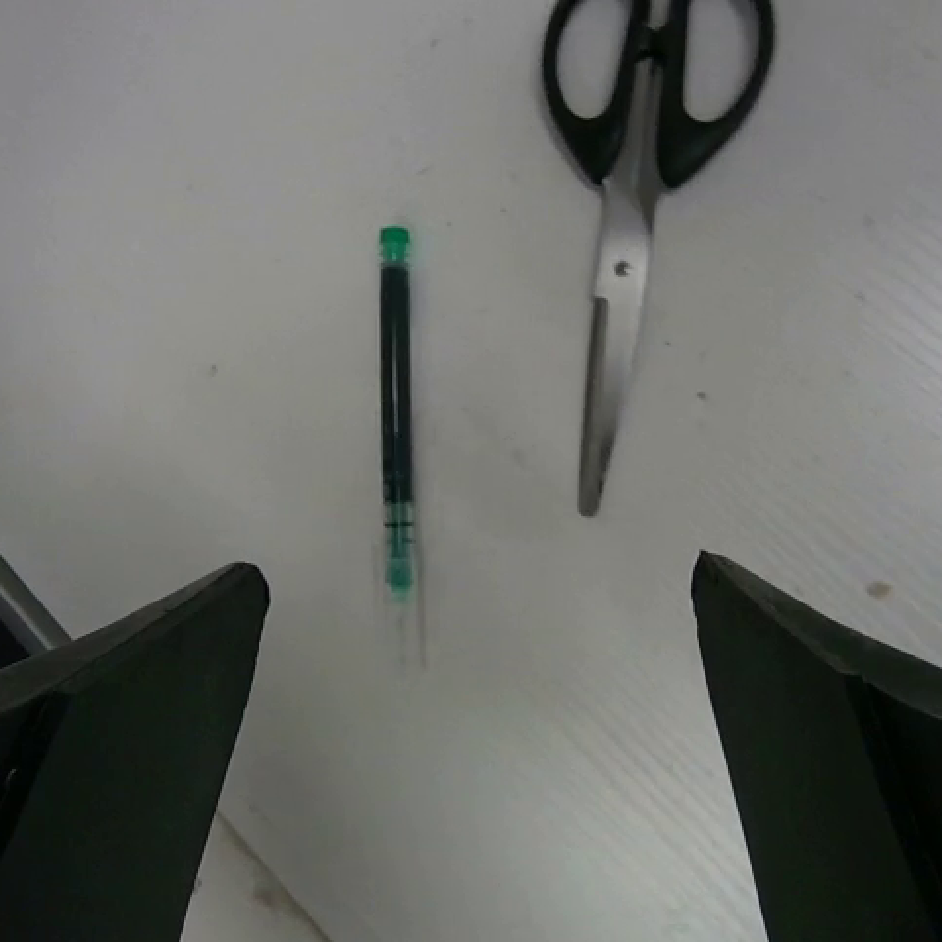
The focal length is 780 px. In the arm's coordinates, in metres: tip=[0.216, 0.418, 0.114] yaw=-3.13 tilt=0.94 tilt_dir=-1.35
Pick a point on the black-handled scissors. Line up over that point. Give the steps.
Black-handled scissors: pixel (632, 157)
Where the gripper would land: (570, 550)
Error right in the image ≈ 0.023 m
Error up in the image ≈ 0.111 m
Image right, in the arm's axes = (cos(yaw), sin(yaw)) = (cos(-3.13), sin(-3.13)) = (-1.000, -0.012)
Image up, in the arm's axes = (-sin(yaw), cos(yaw)) = (0.012, -1.000)
Move = error right * image right + error up * image up = 0.023 * (-1.000, -0.012) + 0.111 * (0.012, -1.000) = (-0.022, -0.111) m
Target = tip + move = (0.216, 0.418) + (-0.022, -0.111) = (0.194, 0.307) m
Length of the move = sqrt((-0.022)^2 + (-0.111)^2) = 0.113 m
Lined up before moving (within 0.02 m)? 0.113 >= 0.02, so no
